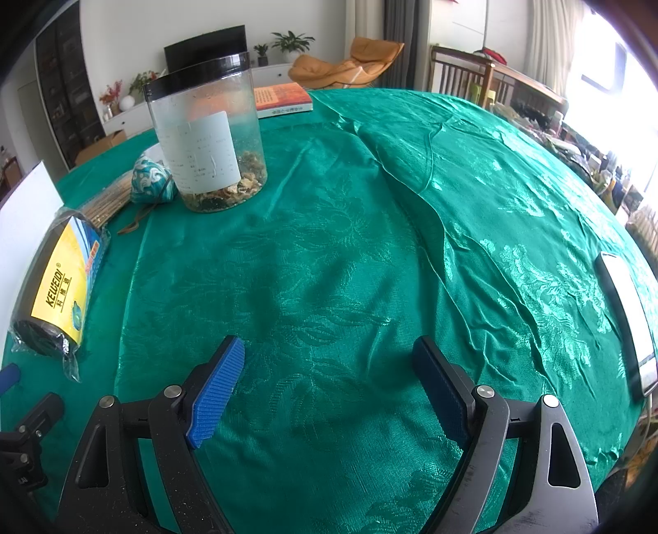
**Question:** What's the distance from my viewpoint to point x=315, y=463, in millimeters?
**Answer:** 85 millimeters

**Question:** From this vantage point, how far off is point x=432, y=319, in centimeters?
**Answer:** 12.6 centimeters

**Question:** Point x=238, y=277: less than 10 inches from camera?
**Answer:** yes

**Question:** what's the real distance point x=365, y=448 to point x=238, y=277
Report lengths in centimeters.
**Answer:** 11.6 centimeters

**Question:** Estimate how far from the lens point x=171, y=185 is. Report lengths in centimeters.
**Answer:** 19.4 centimeters

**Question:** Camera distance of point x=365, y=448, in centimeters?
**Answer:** 8.9 centimeters

